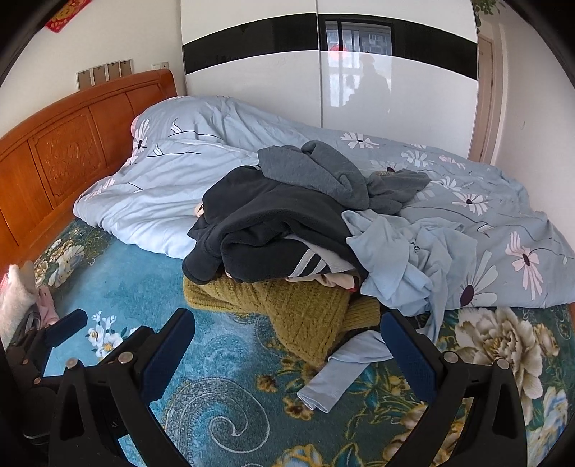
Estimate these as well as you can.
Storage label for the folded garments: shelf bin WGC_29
Range to the light blue shirt at (395, 259)?
~24.4 cm.
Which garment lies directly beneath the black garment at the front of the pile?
The mustard knit garment
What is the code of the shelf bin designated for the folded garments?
The designated shelf bin is WGC_29.
Hey, which is nearer the camera, the teal floral blanket at (125, 273) or the dark fleece at (258, 222)?
The dark fleece.
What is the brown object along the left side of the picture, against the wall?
A wooden headboard
Estimate depth: the surface at (244, 295).
~29.9 cm.
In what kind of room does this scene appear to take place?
The scene appears to take place in a bedroom.
